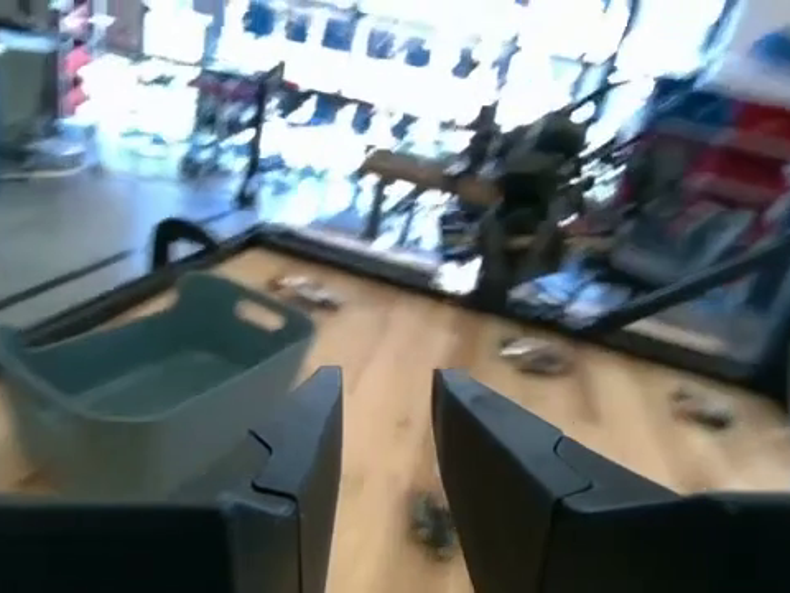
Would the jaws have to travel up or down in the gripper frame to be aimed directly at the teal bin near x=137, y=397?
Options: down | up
down
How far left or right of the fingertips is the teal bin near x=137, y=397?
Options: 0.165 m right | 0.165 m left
0.165 m left
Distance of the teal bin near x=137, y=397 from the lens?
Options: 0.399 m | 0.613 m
0.399 m
